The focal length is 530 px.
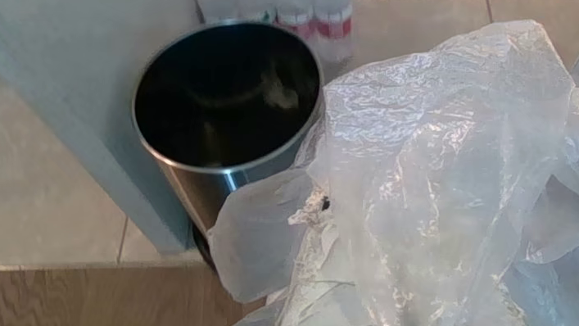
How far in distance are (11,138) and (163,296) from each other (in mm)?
416

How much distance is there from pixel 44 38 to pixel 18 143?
0.541 m

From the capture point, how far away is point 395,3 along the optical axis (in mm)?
1021

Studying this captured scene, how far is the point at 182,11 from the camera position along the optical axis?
77.4 cm

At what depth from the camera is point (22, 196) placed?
0.879 meters

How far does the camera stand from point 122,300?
2.514ft

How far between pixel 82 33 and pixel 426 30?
650 millimetres

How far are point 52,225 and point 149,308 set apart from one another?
0.216 meters

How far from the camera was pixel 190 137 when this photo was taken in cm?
65.3

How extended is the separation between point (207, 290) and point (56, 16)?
425 mm

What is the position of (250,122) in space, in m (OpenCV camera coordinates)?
(-0.049, -0.051, 0.685)

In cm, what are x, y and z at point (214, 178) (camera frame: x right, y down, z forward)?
(-7.0, 1.5, 50.9)

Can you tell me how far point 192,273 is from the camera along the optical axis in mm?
774

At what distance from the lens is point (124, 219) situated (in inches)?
32.79

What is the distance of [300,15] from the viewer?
34.53 inches

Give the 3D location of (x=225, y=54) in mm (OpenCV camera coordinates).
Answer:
(-74, -128, 637)

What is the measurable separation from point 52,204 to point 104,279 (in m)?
0.166

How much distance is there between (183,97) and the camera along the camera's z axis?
2.099ft
